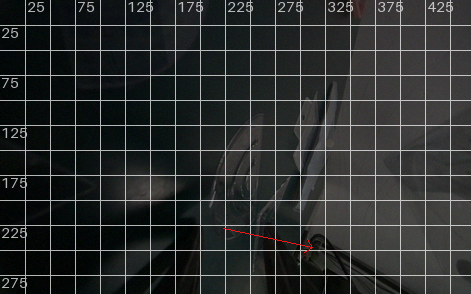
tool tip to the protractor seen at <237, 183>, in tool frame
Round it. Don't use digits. right: zero centimetres / up: one centimetre / forward: three centimetres
